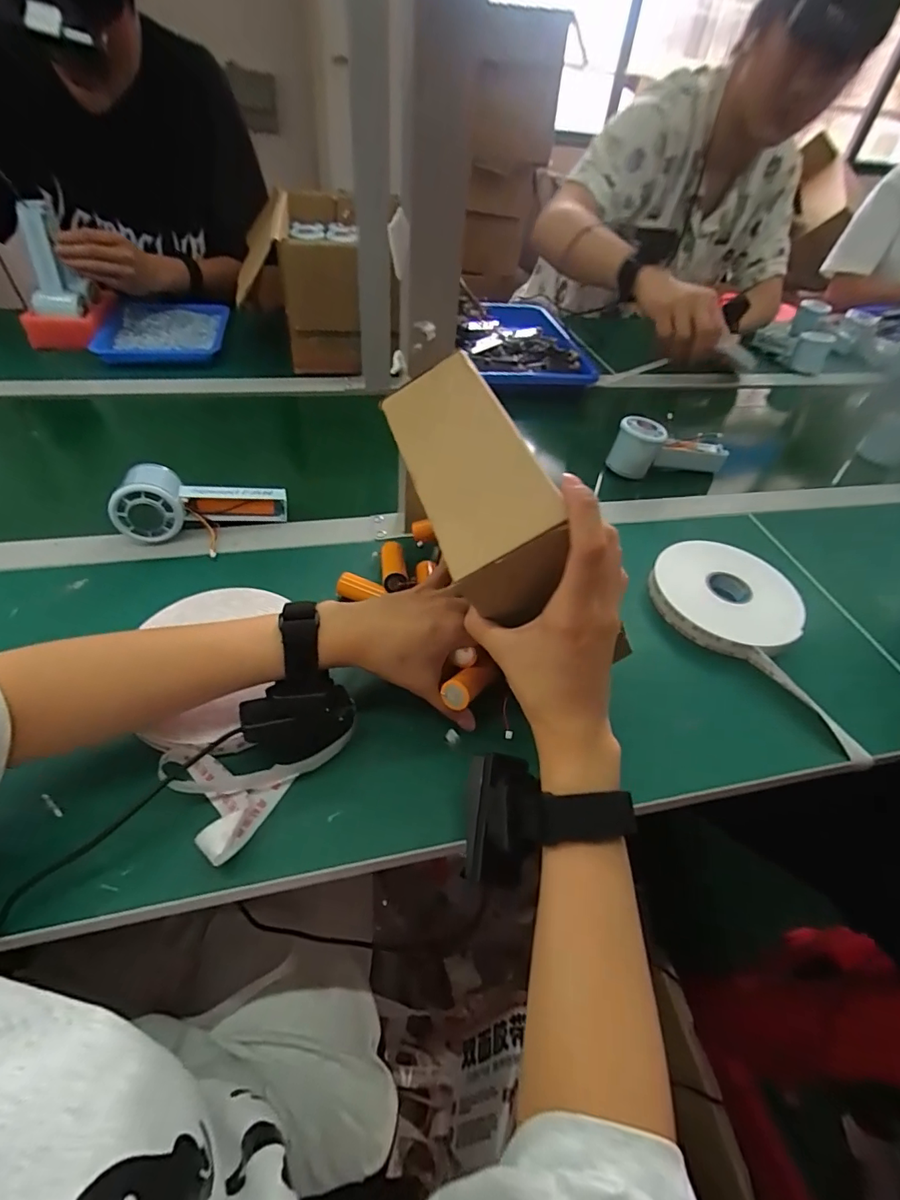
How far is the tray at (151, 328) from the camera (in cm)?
78.6
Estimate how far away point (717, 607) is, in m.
0.47
